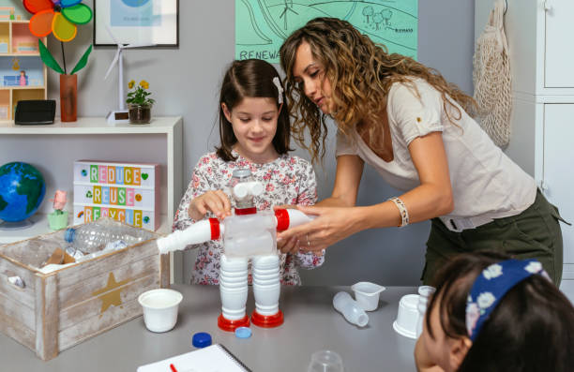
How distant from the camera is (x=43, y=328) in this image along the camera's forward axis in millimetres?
1006

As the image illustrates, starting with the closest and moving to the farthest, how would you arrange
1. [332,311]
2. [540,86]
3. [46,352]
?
[46,352]
[332,311]
[540,86]

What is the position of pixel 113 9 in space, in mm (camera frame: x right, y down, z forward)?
(-714, -723, 2146)

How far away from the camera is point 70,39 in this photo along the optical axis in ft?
6.68

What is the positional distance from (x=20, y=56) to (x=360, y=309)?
177 cm

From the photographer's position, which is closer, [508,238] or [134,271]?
[134,271]

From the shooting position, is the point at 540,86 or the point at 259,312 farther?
the point at 540,86

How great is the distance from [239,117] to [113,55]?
90cm

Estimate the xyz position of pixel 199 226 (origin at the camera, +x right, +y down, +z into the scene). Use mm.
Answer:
(-181, 83, 1081)

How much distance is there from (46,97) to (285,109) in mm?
1108

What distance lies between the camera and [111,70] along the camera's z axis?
2174 millimetres

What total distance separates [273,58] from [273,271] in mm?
1256

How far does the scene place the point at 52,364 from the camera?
1.00 m

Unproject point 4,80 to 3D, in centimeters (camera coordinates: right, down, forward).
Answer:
(-115, -43, 213)

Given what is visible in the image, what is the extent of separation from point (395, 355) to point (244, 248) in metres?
0.37

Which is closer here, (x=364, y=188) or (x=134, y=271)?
(x=134, y=271)

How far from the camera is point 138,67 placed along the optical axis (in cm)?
218

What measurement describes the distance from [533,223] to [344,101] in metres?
0.62

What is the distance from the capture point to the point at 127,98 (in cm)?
216

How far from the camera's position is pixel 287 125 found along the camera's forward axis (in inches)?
66.2

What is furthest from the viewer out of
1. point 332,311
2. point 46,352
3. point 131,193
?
point 131,193

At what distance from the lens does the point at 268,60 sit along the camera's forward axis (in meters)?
2.18

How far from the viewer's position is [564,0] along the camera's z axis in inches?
63.7
